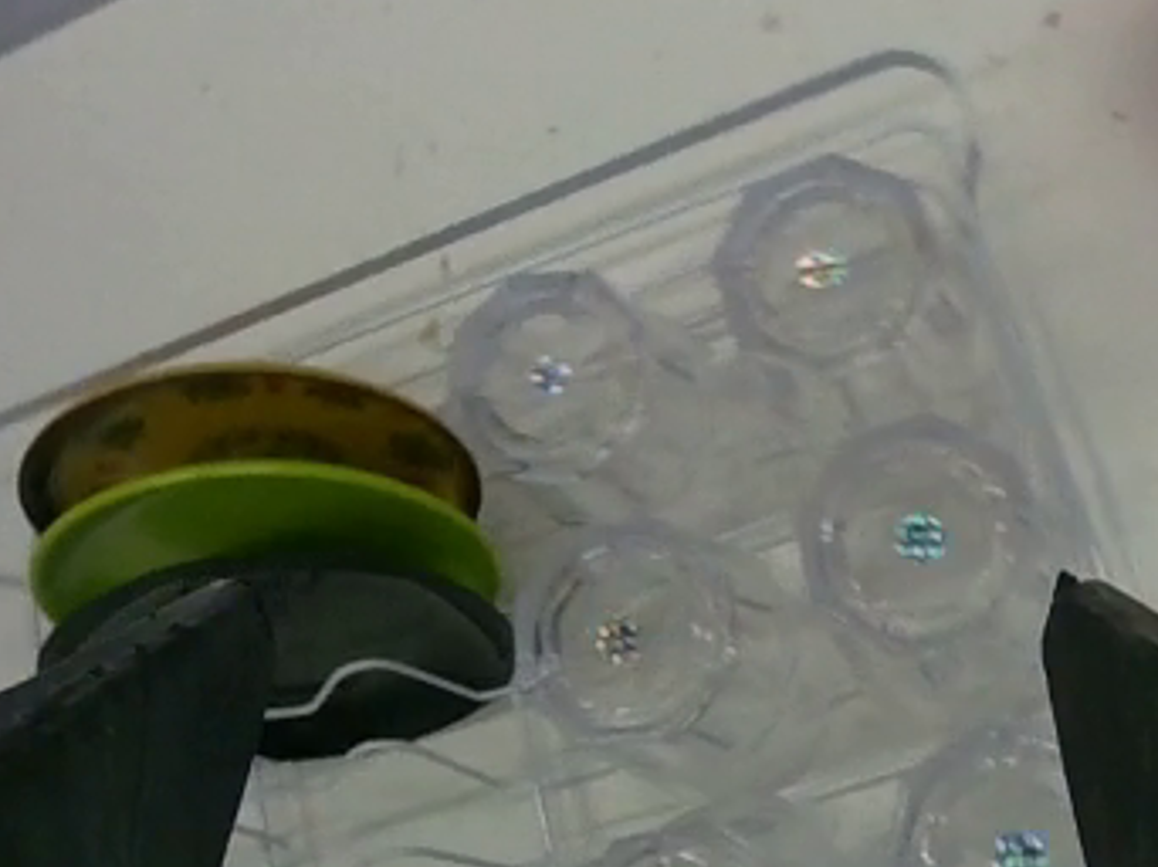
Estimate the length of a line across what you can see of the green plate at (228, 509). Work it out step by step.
Actual span ≈ 12.8 cm
Edge pixels: (40, 545), (473, 524)
Span in pixels = √((473 - 40)² + (545 - 524)²) = 434 px
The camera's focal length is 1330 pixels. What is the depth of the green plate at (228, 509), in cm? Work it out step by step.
Depth = focal length · actual span / span in pixels = 1330 · 12.8 / 434 = 39.2 cm
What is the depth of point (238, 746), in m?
0.138
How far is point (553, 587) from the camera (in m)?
0.375
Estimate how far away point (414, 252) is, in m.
0.548
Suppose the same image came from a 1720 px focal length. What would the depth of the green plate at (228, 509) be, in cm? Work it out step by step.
Depth = focal length · actual span / span in pixels = 1720 · 12.8 / 434 = 50.7 cm
